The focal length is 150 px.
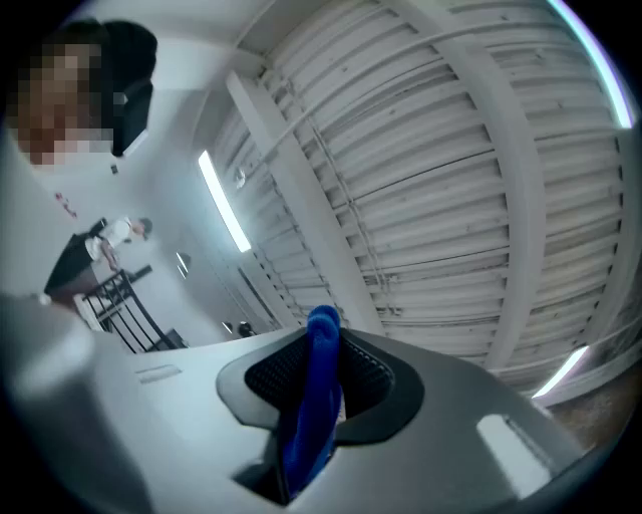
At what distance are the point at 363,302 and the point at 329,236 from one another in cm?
82.1

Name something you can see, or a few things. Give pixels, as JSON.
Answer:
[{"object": "cloth", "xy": [317, 401]}]

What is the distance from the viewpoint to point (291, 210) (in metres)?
1.280

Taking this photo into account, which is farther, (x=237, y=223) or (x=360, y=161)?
(x=237, y=223)

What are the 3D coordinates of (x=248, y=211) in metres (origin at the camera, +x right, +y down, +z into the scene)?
(-1.187, -0.687, 2.192)

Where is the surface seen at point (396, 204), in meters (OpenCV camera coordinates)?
(0.596, -0.415, 1.137)

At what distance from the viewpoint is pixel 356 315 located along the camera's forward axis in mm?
1510

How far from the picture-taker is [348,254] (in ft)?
5.014

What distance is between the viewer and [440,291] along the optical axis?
125.1 centimetres

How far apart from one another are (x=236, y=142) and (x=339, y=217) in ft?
6.099

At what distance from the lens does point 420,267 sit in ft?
4.147

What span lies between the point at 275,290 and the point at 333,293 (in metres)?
1.389

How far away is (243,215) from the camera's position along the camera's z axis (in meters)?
2.309

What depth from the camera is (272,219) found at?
1.990 m

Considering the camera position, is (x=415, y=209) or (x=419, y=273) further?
(x=419, y=273)

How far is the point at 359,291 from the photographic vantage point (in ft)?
5.140

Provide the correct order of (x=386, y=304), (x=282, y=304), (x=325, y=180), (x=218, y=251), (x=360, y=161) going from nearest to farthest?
(x=360, y=161) → (x=325, y=180) → (x=386, y=304) → (x=282, y=304) → (x=218, y=251)

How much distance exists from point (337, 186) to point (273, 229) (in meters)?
1.160
